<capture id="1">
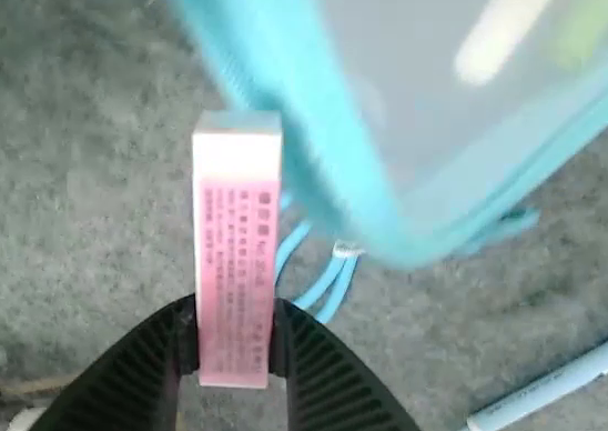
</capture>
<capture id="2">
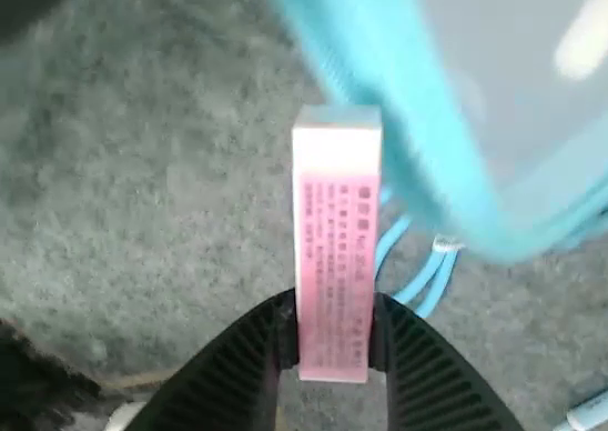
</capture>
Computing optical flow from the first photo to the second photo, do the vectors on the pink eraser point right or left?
right
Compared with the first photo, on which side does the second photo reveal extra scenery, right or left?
left
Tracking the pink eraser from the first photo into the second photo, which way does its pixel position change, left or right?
right
